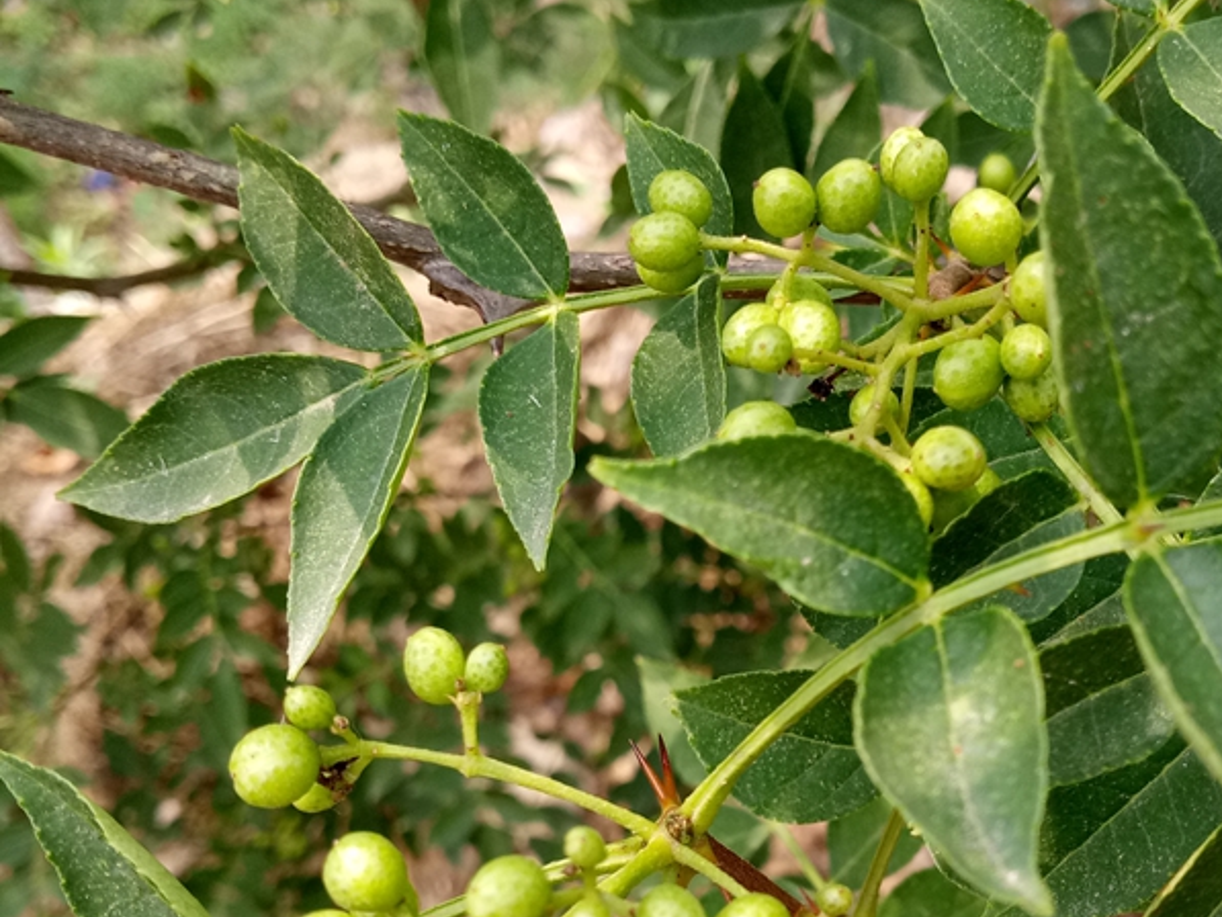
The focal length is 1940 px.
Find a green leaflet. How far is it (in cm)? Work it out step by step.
Position in the image: (1132, 301)
Edges: (1063, 39), (1177, 486)
Apparent size = sqrt((1177 - 1063)^2 + (486 - 39)^2) = 461 px
Actual size: about 2.2 cm
Distance = focal length * actual size / apparent size = 1940 * 2.2 / 461 = 9.3 cm
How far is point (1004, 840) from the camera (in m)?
0.09
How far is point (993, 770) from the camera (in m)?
0.09
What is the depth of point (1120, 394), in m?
0.10
